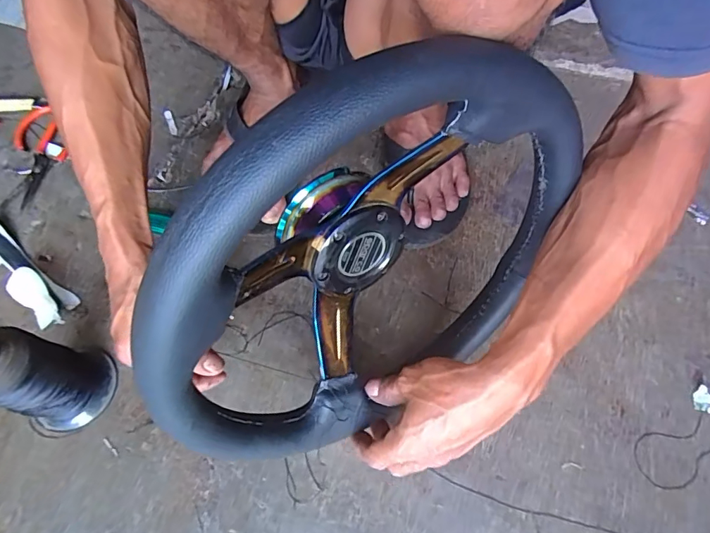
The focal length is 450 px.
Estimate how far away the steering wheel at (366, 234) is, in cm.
34.2
